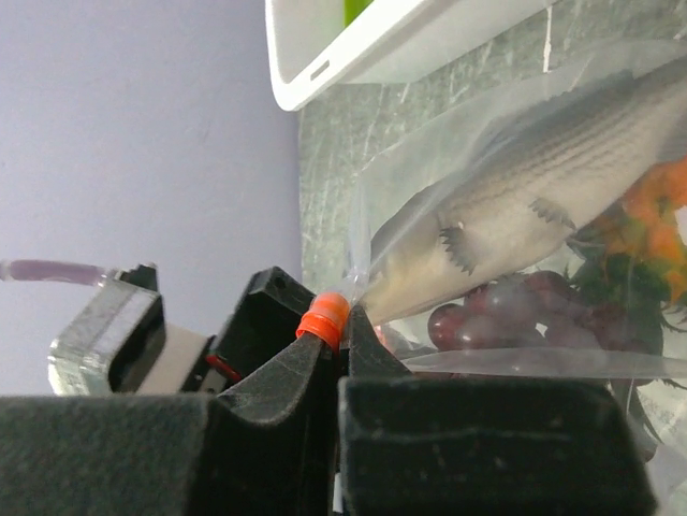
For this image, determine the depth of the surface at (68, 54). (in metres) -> 0.645 m
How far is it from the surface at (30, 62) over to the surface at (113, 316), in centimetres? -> 61.3 cm
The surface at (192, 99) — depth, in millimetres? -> 724 mm
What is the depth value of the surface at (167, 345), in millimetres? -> 232 mm
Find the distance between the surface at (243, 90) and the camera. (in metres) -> 0.754 m
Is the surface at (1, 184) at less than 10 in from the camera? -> no
